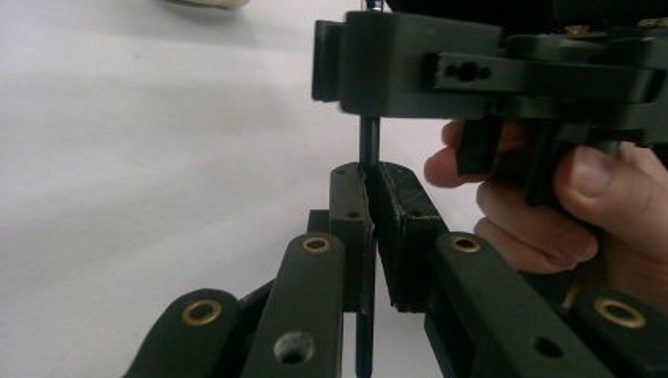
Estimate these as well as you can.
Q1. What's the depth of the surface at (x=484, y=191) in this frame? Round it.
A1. 16 centimetres.

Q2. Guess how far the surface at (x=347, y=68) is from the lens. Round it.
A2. 9 centimetres.

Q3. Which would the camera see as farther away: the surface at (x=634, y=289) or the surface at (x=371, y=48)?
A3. The surface at (x=634, y=289).

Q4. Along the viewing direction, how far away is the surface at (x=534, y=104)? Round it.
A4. 10 centimetres.

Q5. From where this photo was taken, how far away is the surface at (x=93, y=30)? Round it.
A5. 16 centimetres.

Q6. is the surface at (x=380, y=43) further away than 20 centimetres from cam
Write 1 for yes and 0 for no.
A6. 0

